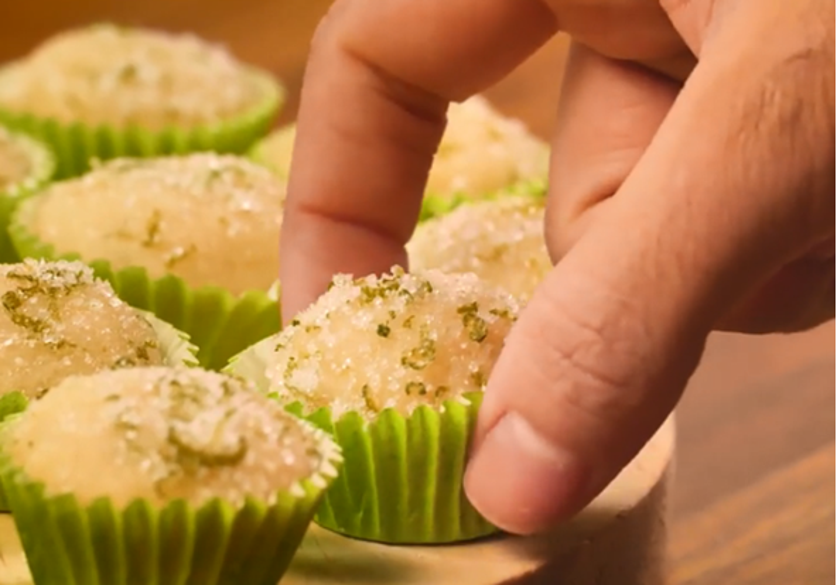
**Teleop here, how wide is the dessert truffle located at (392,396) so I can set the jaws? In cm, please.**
~3.1 centimetres

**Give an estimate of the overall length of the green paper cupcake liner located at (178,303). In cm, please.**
~3.9 centimetres

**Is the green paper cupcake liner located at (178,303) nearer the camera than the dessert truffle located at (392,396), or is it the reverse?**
the dessert truffle

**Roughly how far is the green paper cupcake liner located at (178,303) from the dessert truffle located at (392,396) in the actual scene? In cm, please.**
~5.5 centimetres

